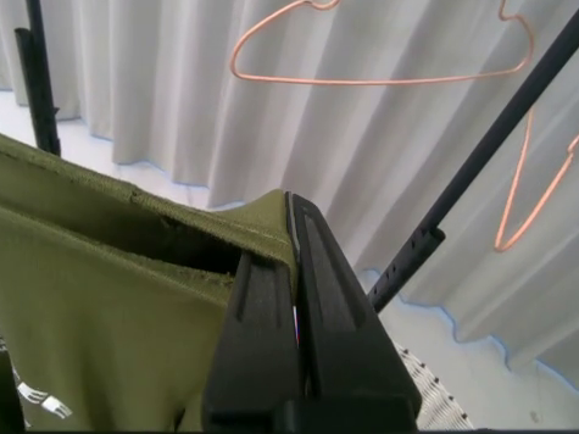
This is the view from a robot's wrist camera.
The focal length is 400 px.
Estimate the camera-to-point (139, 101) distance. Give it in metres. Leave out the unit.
1.39
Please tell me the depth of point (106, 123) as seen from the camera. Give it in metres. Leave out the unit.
1.53
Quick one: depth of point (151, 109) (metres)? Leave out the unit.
1.42
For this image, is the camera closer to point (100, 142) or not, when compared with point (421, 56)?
no
